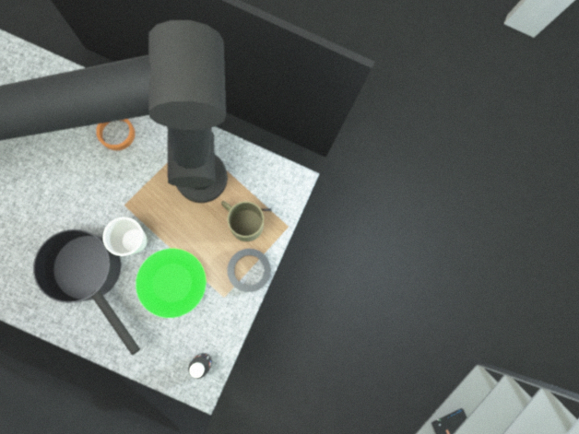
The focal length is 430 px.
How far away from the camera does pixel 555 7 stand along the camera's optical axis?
181.8cm

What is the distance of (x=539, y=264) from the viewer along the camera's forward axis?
1843mm

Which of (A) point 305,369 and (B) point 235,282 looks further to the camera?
(A) point 305,369

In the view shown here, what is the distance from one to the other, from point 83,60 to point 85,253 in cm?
112.1

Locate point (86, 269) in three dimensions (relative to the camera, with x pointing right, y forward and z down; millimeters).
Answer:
(-510, 1095, 132)

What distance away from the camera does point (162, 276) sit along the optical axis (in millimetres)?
1105

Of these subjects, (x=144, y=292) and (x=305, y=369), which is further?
(x=305, y=369)

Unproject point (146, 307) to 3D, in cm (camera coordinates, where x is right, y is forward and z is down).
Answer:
(-35.4, 107.7, 22.3)

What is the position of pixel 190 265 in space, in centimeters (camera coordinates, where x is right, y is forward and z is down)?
(-25.2, 110.8, 12.4)

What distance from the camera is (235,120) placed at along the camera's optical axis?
72.90 inches

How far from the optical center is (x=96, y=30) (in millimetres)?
1625

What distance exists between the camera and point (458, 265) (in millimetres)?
1818

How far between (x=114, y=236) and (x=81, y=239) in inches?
4.15

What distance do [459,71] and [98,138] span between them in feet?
5.19

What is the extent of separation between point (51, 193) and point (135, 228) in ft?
0.79

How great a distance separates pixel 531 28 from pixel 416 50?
53.7 centimetres

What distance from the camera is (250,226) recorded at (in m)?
1.14

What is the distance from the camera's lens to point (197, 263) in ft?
3.62

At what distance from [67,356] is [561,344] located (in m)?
1.86

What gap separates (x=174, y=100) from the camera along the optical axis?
549 millimetres
